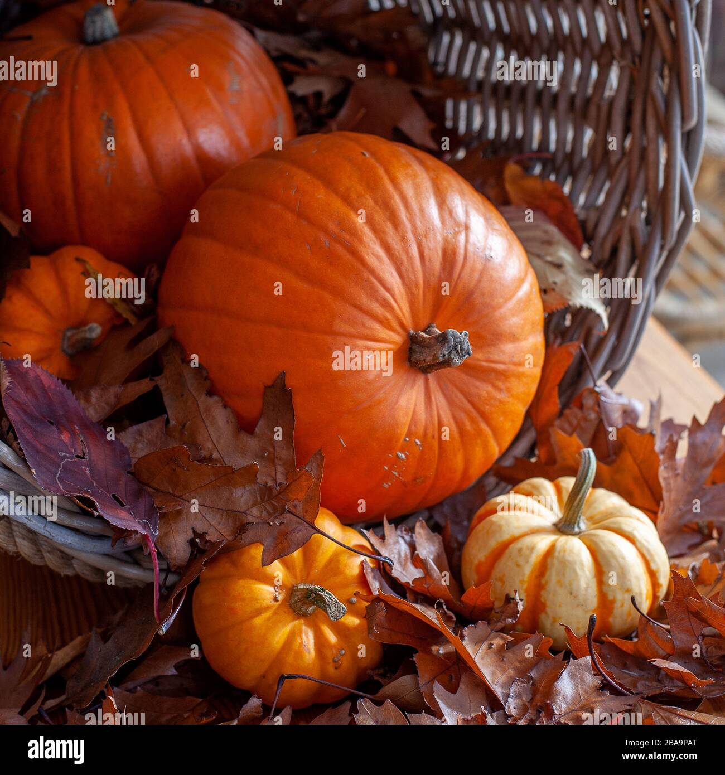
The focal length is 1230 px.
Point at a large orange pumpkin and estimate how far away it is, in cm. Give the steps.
Location: (363, 315)
Opposite edges: (224, 176), (500, 452)
Size in the image = sqrt((500 - 224)^2 + (452 - 176)^2) = 390 px
Real size: about 18.7 cm
Depth = focal length * real size / size in the image = 1230 * 18.7 / 390 = 59.0 cm
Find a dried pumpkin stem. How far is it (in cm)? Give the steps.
Location: (578, 494)
Opposite edges: (568, 534), (591, 449)
Size in the image = sqrt((591 - 568)^2 + (534 - 449)^2) = 88 px
Real size: about 4.1 cm
Depth = focal length * real size / size in the image = 1230 * 4.1 / 88 = 57.3 cm
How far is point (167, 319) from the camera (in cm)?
61.1
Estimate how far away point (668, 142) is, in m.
0.632
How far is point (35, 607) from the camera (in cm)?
61.2
